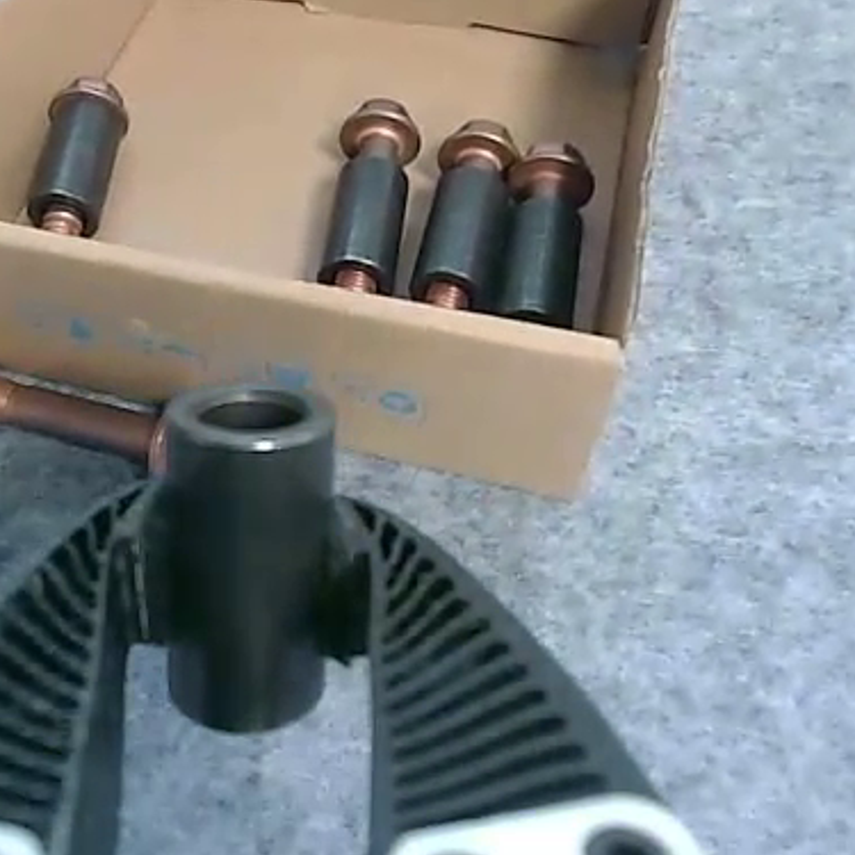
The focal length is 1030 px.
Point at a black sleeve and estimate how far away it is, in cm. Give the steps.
Location: (242, 541)
Endpoints: (242, 386), (242, 733)
Size in pixels = 733 - 386 = 347 px
Actual size: about 3.7 cm
Depth = focal length * actual size / size in pixels = 1030 * 3.7 / 347 = 11.0 cm
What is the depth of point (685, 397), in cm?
22.7
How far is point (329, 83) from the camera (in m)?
0.29
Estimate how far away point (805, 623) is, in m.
0.20
